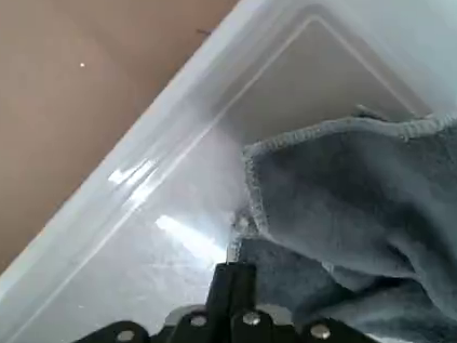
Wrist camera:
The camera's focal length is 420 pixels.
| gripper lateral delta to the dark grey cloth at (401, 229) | right by 6.8 cm |
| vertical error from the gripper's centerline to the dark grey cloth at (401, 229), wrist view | up by 1.1 cm |
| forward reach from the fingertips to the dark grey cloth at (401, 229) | 2.5 cm |
